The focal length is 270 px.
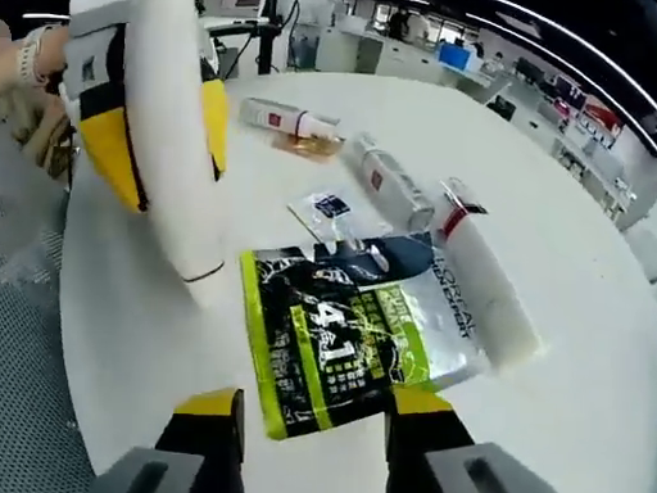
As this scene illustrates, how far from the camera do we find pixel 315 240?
7.43 inches

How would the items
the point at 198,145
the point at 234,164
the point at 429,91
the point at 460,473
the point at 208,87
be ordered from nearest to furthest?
the point at 460,473
the point at 198,145
the point at 208,87
the point at 234,164
the point at 429,91

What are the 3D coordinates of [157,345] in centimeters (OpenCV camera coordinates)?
(-9.4, 5.3, 11.9)

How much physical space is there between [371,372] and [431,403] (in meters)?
0.052

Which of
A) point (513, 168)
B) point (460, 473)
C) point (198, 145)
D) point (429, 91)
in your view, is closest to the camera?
point (460, 473)

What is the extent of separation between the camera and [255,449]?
0.318 feet

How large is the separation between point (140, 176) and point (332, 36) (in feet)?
12.412

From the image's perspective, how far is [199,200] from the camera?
87mm

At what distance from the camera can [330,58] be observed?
116.09 inches

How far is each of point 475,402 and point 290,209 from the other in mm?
188

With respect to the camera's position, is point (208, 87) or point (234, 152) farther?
point (234, 152)

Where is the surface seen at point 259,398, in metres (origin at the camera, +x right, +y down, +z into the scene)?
(-0.033, 0.074, 0.114)

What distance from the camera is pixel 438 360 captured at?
0.142 meters

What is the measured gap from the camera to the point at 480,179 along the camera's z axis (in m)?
0.319

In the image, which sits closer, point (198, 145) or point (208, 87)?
point (198, 145)

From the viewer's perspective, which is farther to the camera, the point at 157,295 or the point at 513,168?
the point at 513,168

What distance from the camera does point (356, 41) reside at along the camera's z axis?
9.133 feet

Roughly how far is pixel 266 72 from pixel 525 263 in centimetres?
72.5

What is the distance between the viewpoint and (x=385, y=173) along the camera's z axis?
0.734 feet

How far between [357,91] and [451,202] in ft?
1.231

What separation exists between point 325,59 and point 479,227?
147.11 inches

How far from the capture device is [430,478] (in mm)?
44

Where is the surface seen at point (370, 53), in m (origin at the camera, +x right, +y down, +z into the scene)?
(0.577, -2.563, 2.878)
